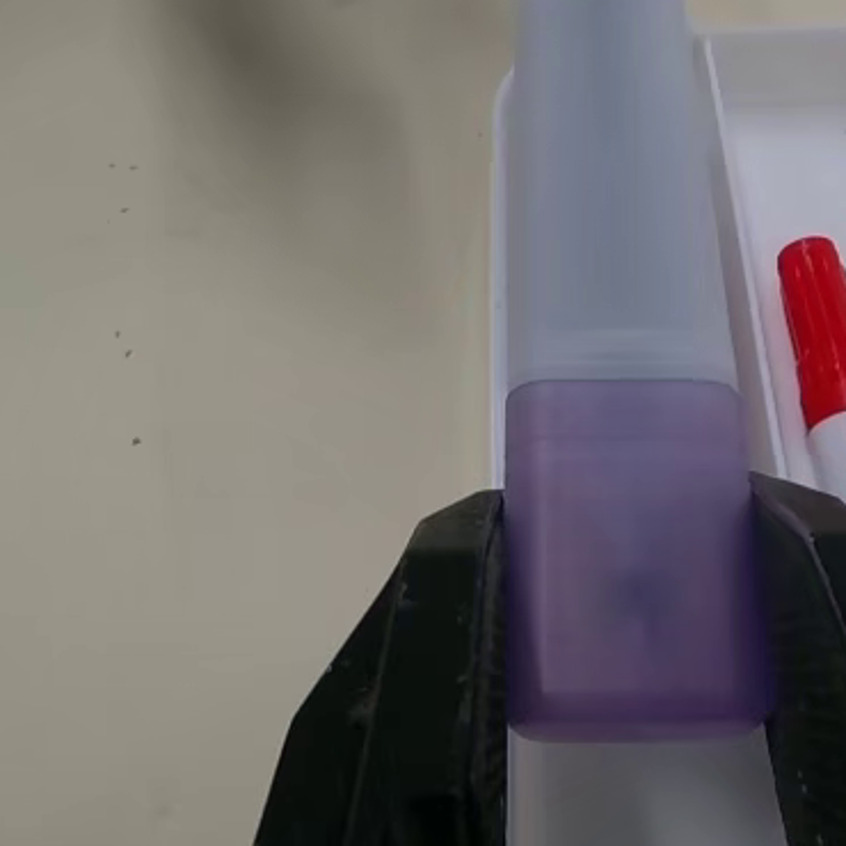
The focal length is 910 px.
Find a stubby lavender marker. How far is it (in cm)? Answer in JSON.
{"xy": [634, 641], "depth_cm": 8.5}
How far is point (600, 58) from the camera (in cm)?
12.4
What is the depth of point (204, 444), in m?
0.147
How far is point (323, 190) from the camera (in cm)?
17.0
